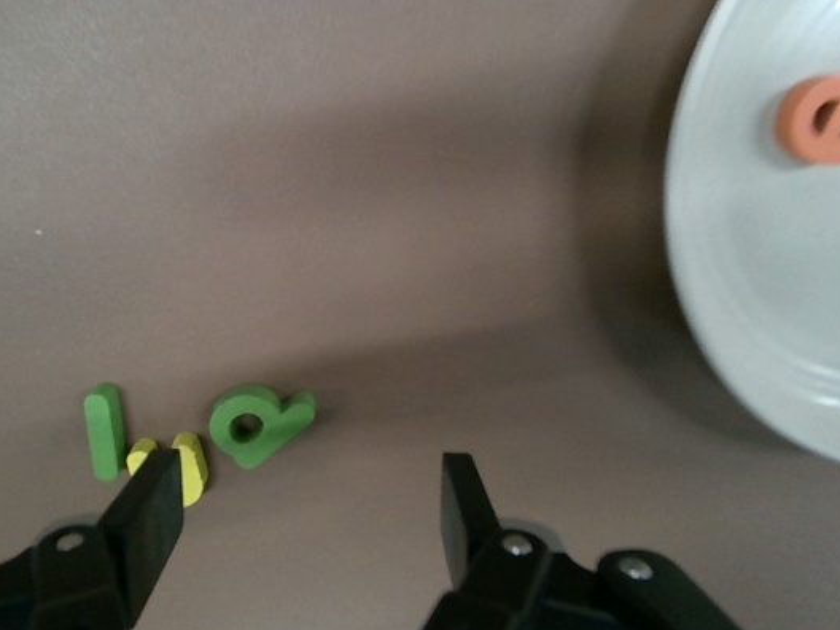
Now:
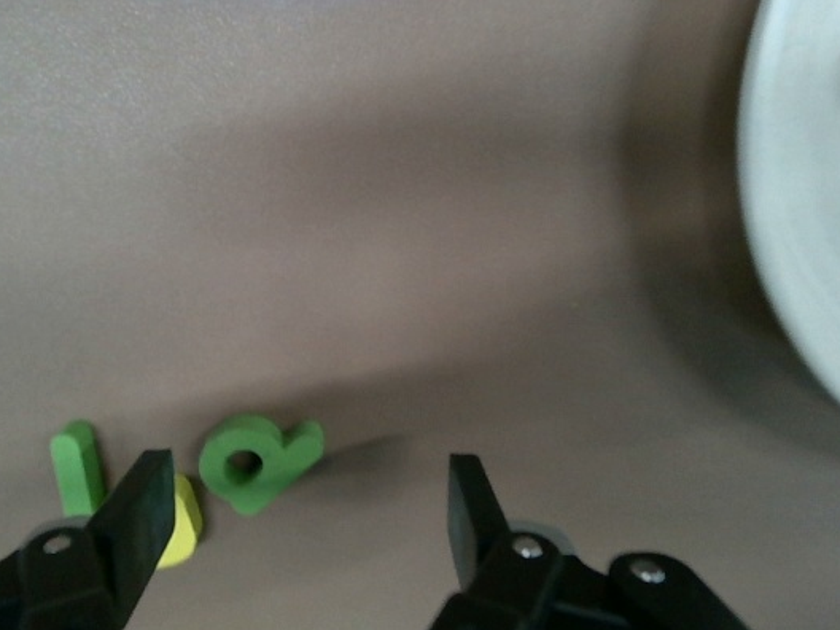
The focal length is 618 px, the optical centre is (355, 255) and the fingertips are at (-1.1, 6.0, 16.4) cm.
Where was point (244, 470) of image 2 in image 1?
[247, 430]
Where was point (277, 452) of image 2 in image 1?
[276, 416]
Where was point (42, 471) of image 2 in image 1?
[75, 425]
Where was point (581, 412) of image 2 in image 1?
[531, 389]
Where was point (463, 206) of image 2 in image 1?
[443, 205]
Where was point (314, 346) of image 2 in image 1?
[311, 326]
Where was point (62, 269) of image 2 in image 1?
[101, 254]
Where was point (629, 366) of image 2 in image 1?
[570, 348]
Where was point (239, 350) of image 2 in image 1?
[248, 328]
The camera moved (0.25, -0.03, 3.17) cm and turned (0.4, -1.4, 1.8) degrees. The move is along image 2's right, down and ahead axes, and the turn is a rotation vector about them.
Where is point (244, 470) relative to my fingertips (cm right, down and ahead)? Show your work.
In image 1: (247, 430)
Lens distortion: small
Without the rotation = (247, 430) rotated by (-0.4, 1.4, -1.8) degrees = (268, 437)
Shift in y = 437 - 470 = -33 px
Pixels from centre = 437 - 255 = 182 px
Depth = (focal length · move down - pixels from centre · move ahead) / shift = (618 · (-0.03) - 182 · 3.17) / (-33) = (-18.54 - 576.94) / (-33) = -595.48 / (-33) = 18.0 cm
Right of the camera = (x - centre x) · depth / focal length = (244 - 355) · 18.0 / 618 = -3.2 cm
Down from the camera = (y - centre y) · depth / focal length = (470 - 255) · 18.0 / 618 = 6.3 cm
From the fingertips = (right, down, depth) - fingertips = (-3.2, 6.3, 18.0) - (-1.1, 6.0, 16.4) = (-2.1, 0.3, 1.6) cm
Between the fingers? no
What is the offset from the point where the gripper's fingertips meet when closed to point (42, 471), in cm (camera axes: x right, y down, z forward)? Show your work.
In image 1: (75, 425)
Lens distortion: small
Without the rotation = (75, 425) rotated by (-0.4, 1.4, -1.8) degrees = (98, 436)
Shift in x = 98 - 42 = 56 px
Pixels from centre = 98 - 355 = -257 px
Depth = (focal length · move right - pixels from centre · move ahead) / shift = (618 · 0.25 - (-257) · 3.17) / 56 = (154.5 - (-814.69)) / 56 = 969.19 / 56 = 17.3 cm
Right of the camera = (x - centre x) · depth / focal length = (42 - 355) · 17.3 / 618 = -8.8 cm
Down from the camera = (y - centre y) · depth / focal length = (471 - 255) · 17.3 / 618 = 6.0 cm
From the fingertips = (right, down, depth) - fingertips = (-8.8, 6.0, 17.3) - (-1.1, 6.0, 16.4) = (-7.7, 0.0, 0.9) cm
Between the fingers? no
